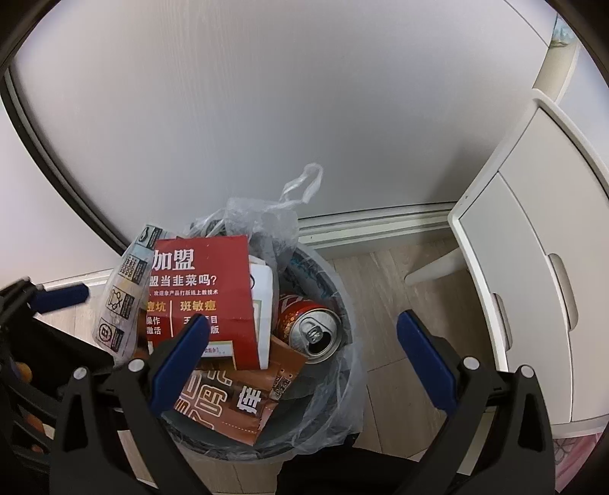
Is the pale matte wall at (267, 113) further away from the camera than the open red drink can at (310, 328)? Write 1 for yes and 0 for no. 1
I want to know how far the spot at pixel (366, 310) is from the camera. 61.2 centimeters
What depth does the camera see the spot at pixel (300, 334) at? 19.8 centimeters
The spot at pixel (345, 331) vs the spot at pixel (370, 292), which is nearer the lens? the spot at pixel (345, 331)
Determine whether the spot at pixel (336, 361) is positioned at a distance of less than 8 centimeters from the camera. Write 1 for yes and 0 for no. 0
